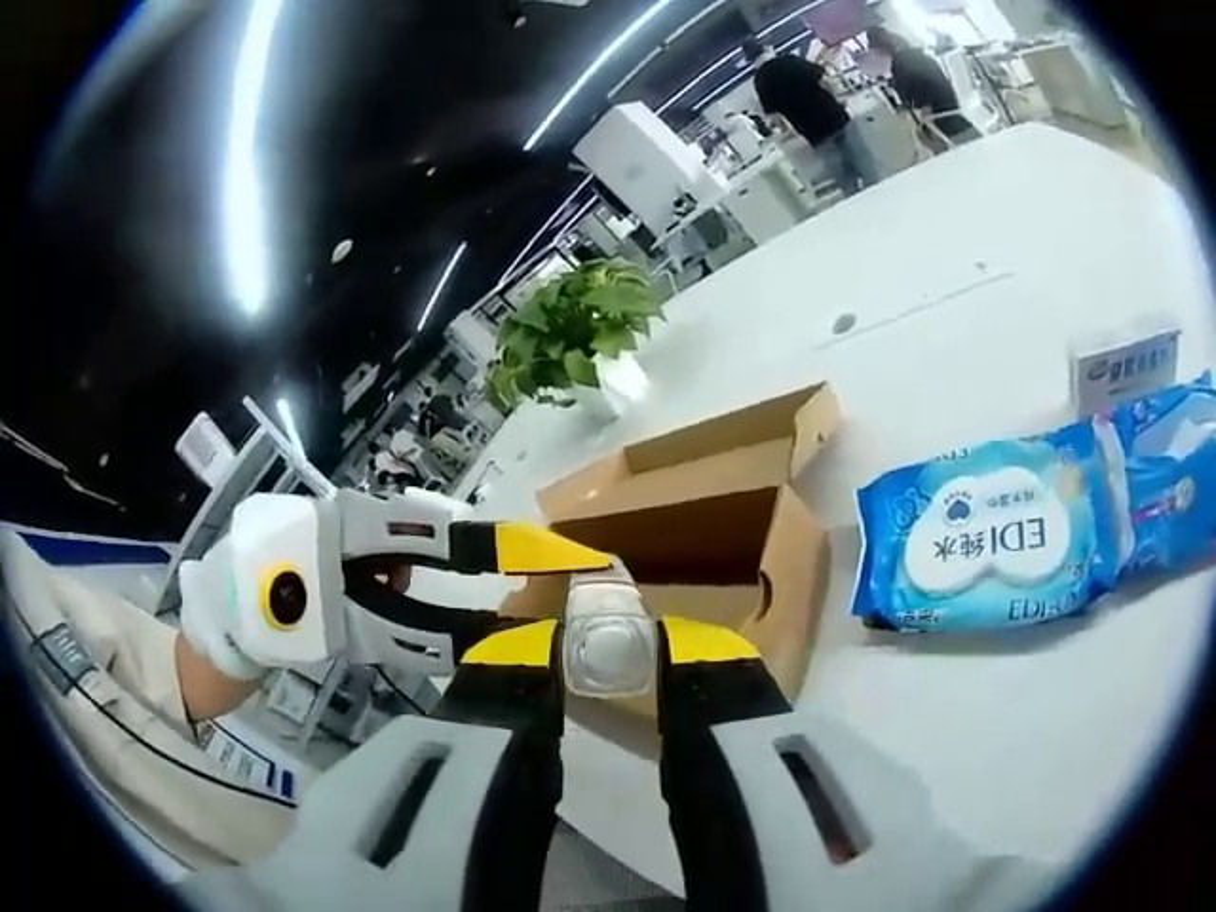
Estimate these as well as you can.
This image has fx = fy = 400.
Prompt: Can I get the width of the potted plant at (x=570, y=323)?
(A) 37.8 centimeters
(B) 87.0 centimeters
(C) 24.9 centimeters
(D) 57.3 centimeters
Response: C

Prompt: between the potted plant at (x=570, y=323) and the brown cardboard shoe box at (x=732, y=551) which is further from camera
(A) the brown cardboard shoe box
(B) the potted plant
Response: B

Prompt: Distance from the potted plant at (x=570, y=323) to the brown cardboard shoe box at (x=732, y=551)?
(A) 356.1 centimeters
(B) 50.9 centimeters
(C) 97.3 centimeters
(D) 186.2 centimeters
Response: B

